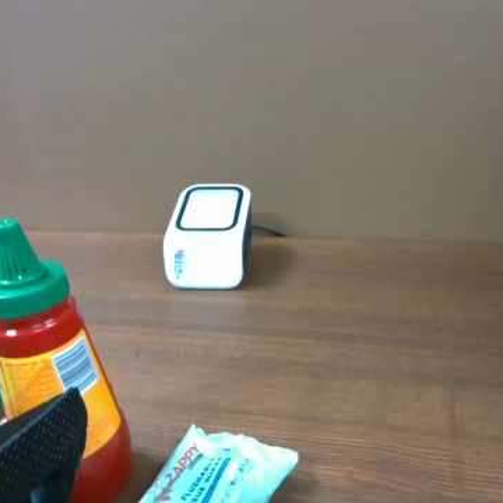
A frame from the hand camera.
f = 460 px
Which way should the end effector shift to line up with the round green lid near (24, 287), left or right? -> Left!
How far must the jaws travel forward to reach the level of the round green lid near (24, 287)? -> 12.0 cm forward.
